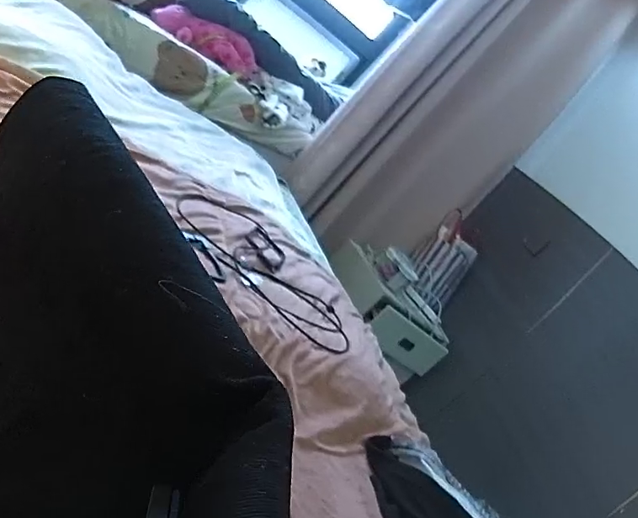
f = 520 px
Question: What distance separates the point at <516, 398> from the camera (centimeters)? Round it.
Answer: Approximately 168 centimeters

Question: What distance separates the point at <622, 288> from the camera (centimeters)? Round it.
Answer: Approximately 162 centimeters

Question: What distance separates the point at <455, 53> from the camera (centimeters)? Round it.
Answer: Approximately 170 centimeters

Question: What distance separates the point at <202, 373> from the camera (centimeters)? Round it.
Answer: Approximately 11 centimeters

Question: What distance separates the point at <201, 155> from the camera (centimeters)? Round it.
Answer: Approximately 121 centimeters

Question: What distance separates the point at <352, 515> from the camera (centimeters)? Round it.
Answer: Approximately 59 centimeters

